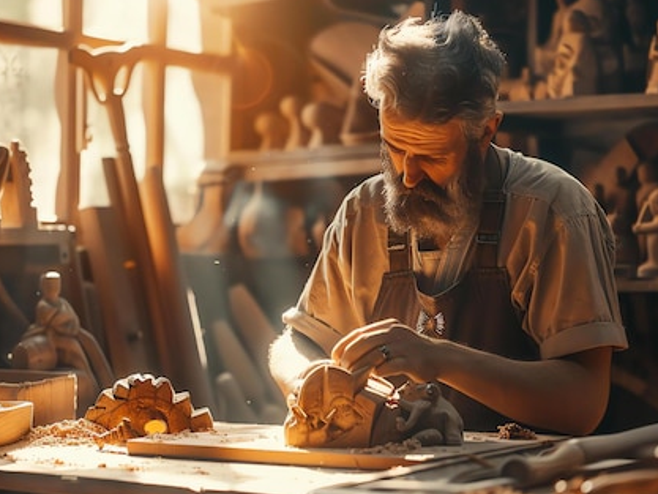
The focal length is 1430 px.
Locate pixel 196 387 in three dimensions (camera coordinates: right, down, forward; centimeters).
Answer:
(-60, 63, 645)

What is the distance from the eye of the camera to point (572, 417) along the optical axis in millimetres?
3792

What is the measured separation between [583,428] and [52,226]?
10.7ft

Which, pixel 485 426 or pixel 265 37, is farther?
pixel 265 37

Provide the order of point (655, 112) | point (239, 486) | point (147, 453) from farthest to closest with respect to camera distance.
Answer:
1. point (655, 112)
2. point (147, 453)
3. point (239, 486)

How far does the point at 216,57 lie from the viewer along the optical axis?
776 cm

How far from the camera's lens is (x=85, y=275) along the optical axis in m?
6.57

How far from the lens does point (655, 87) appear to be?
19.7ft

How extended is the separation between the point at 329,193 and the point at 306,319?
299cm

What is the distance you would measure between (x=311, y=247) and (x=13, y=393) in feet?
11.4

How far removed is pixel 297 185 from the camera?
749 centimetres

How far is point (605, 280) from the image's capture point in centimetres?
398

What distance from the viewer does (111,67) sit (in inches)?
252

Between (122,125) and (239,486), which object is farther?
(122,125)

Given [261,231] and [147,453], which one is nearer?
[147,453]

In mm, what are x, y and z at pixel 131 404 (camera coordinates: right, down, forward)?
(-515, 412, 3731)

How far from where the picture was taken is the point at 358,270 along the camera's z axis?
4276 mm

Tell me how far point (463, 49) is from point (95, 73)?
2.88 metres

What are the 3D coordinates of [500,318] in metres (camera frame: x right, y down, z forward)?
(0.49, 0.20, 4.06)

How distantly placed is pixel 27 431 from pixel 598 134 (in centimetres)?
367

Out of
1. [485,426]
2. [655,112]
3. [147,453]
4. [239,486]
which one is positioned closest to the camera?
[239,486]

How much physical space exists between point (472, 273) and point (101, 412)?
1109mm

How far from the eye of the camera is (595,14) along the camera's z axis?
6304mm
